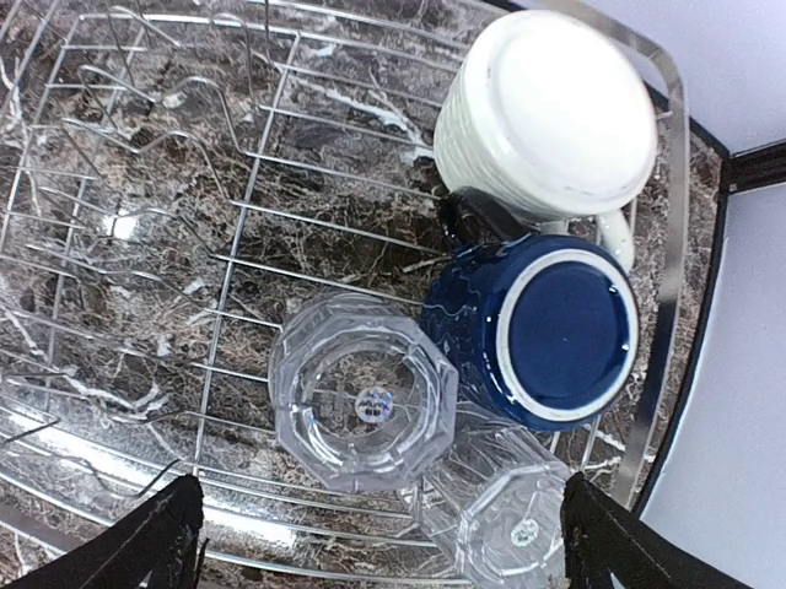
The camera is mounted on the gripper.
With x increasing rightward, is the step dx from the image centre to the cream mug at x=547, y=117 positive? Answer: Yes
Is the cream mug at x=547, y=117 lost if only the left half of the frame is kept? Answer: Yes
Does the navy mug at x=547, y=325 fall inside the right half of the frame? Answer: Yes
